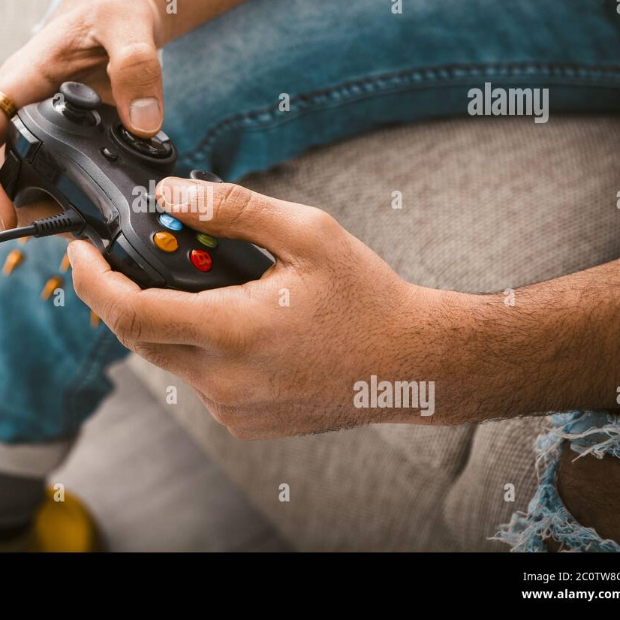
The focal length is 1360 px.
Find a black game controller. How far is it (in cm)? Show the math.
Pixel: (118, 193)
Edge pixels: (16, 112), (231, 284)
Size in the image = sqrt((231 - 16)^2 + (284 - 112)^2) = 275 px
True size: about 13.4 cm
Distance from the camera = focal length * true size / size in the image = 1360 * 13.4 / 275 = 66.3 cm
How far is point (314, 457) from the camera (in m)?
0.85
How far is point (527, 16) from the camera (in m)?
0.77
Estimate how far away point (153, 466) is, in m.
1.01
